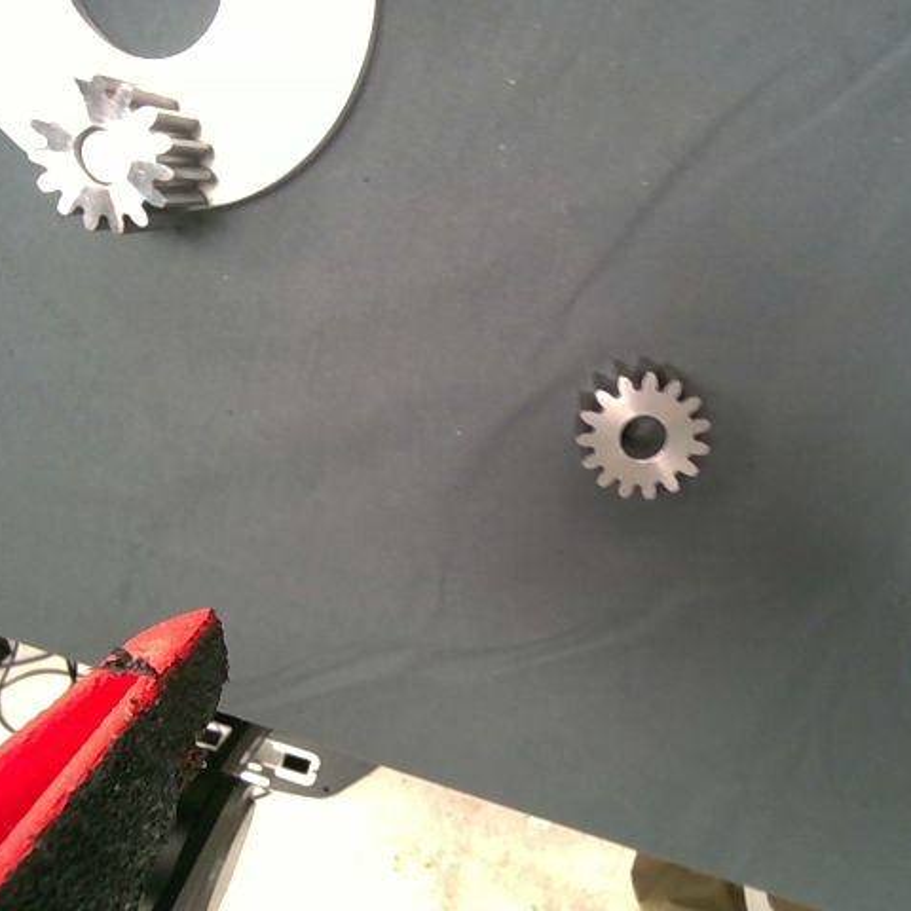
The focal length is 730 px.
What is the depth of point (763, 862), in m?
0.32
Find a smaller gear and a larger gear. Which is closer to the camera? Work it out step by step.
Smaller gear: at (644, 437), depth ≈ 25.7 cm
Larger gear: at (130, 152), depth ≈ 21.3 cm
Comparison: 21.3 < 25.7
Answer: larger gear
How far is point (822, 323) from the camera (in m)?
0.24
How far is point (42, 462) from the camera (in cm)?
27.8
